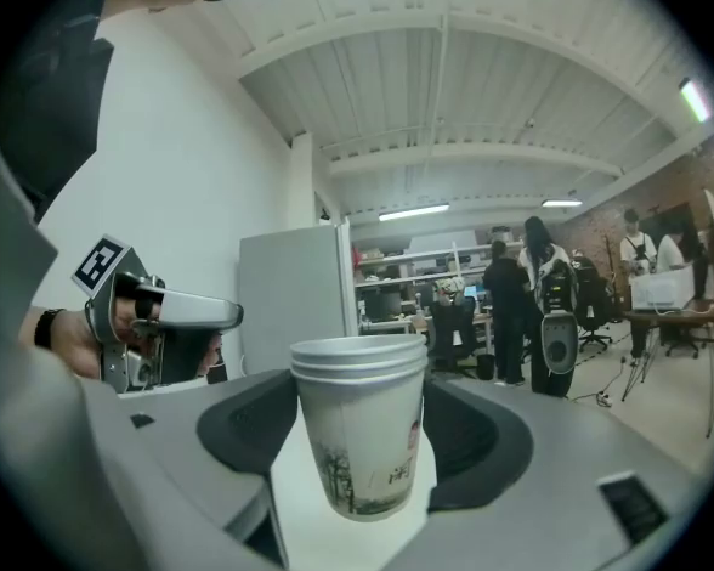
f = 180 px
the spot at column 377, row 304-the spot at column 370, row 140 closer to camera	the spot at column 370, row 140
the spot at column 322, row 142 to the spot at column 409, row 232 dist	2.60 m
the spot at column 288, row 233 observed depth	0.81 m
